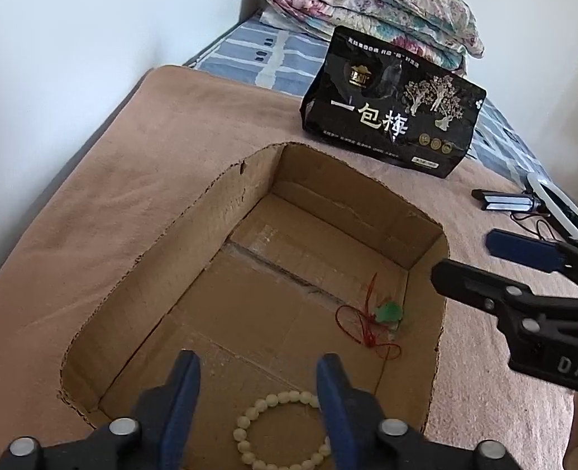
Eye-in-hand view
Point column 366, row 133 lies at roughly 16.6 inches from the camera.
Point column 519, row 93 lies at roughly 54.1 inches from the camera.
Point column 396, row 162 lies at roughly 17.9 inches from the camera.
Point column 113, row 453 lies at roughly 2.3 inches from the camera.
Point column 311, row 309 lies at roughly 9.8 inches from the camera.
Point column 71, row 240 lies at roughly 9.2 inches from the camera.
